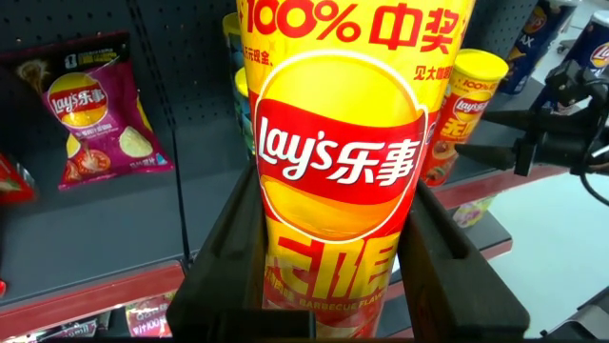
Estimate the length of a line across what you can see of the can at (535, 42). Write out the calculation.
True size: about 6.3 cm
Endpoints: (521, 33), (547, 50)
Size in pixels = sqrt((547 - 521)^2 + (50 - 33)^2) = 31 px
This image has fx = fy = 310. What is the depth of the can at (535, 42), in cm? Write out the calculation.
Depth = focal length * true size / size in pixels = 310 * 6.3 / 31 = 63.0 cm
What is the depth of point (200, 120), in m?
0.60
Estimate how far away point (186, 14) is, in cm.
48.5
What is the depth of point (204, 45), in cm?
52.2
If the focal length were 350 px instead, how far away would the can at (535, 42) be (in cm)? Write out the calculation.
Depth = focal length * true size / size in pixels = 350 * 6.3 / 31 = 71.1 cm
